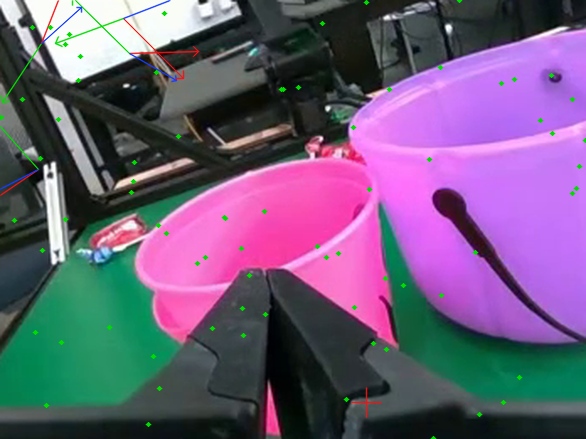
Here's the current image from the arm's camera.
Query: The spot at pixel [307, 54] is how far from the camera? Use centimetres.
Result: around 68.9 cm
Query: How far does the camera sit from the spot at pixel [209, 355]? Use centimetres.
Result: around 6.9 cm
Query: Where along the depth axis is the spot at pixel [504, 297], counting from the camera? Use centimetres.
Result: around 29.4 cm
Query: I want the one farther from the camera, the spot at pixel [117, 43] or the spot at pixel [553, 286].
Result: the spot at pixel [117, 43]
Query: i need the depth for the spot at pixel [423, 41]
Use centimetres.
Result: around 278.7 cm
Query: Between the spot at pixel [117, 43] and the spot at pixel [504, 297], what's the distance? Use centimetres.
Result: around 281.2 cm
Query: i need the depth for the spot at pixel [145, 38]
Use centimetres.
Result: around 271.0 cm
